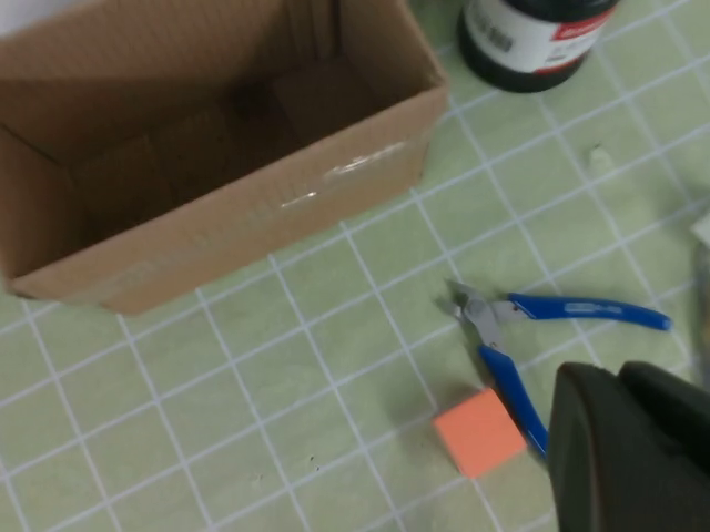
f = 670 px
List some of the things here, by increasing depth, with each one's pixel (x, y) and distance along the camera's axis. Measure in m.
- orange cube: [479, 433], 0.357 m
- black jar: [514, 45], 0.375 m
- blue-handled wire cutter: [470, 307], 0.401 m
- cardboard box: [152, 152], 0.422 m

